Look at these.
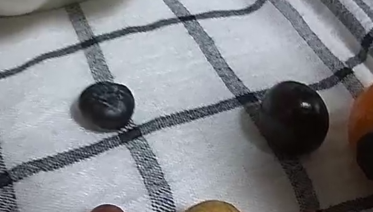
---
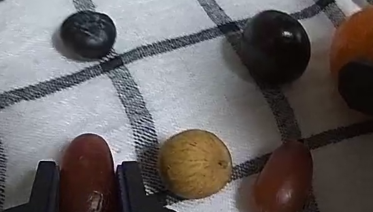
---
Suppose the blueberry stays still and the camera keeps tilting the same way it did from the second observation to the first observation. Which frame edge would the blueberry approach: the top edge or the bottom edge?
the bottom edge

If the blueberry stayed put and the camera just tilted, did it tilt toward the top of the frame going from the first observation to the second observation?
no

